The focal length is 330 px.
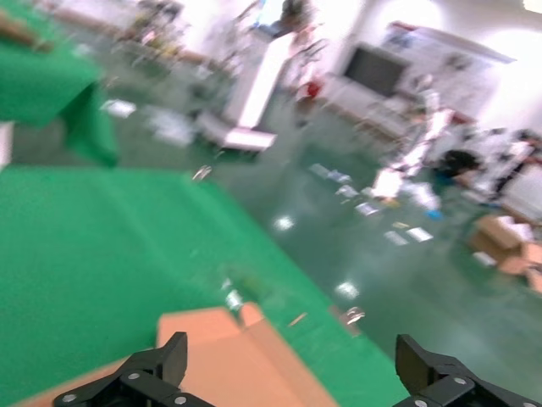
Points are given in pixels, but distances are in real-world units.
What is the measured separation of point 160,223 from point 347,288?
1787 mm

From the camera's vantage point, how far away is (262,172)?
3203mm

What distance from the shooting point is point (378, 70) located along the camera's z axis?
6.25 meters

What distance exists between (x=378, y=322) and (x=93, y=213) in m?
1.90

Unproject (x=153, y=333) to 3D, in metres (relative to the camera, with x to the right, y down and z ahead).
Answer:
(-0.165, 0.177, 0.456)

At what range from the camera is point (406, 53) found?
614.8cm

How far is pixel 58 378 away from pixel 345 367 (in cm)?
41.0

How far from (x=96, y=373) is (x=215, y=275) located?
0.910 ft

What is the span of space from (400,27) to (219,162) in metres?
5.24

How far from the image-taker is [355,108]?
654.9 centimetres

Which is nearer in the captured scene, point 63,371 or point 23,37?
point 63,371

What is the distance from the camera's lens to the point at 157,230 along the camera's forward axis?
0.64 meters

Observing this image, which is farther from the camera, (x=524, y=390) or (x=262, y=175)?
(x=262, y=175)

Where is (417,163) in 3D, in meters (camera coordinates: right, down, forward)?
(2.221, -0.651, 5.061)

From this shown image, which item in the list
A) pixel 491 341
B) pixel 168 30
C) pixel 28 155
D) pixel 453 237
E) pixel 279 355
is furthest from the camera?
pixel 168 30

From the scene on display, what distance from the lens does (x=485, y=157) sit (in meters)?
5.45

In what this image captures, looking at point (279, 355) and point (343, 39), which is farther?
point (343, 39)

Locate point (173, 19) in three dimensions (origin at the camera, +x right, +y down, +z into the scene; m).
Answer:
(-1.515, -2.826, 5.005)

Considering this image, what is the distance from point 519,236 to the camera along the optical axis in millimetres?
3254

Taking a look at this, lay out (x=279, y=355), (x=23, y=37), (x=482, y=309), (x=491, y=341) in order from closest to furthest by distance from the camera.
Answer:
(x=279, y=355), (x=23, y=37), (x=491, y=341), (x=482, y=309)

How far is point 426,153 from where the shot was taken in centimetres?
522.3

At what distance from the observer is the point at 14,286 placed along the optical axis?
16.72 inches

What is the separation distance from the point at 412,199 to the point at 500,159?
2.18m
